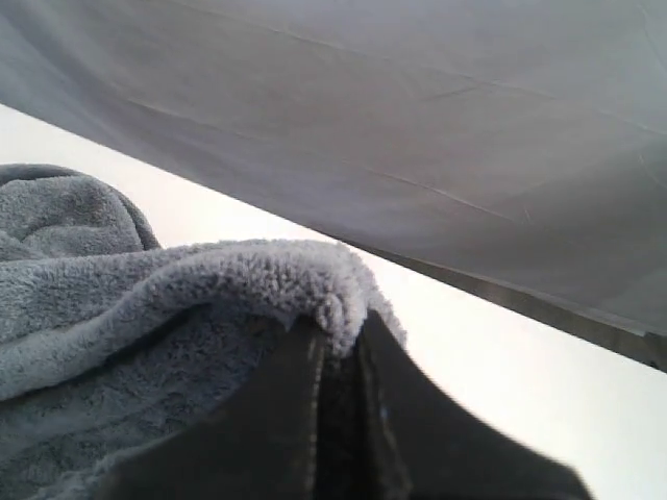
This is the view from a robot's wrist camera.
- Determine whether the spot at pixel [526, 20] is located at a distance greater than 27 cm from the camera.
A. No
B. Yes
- B
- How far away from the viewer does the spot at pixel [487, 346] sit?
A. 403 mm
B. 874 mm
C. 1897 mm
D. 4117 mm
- A
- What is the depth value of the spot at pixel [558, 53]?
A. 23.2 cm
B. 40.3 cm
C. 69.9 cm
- C
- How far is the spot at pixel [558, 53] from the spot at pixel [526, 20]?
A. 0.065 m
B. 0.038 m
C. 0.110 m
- A
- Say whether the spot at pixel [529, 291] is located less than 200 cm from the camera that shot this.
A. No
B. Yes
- B
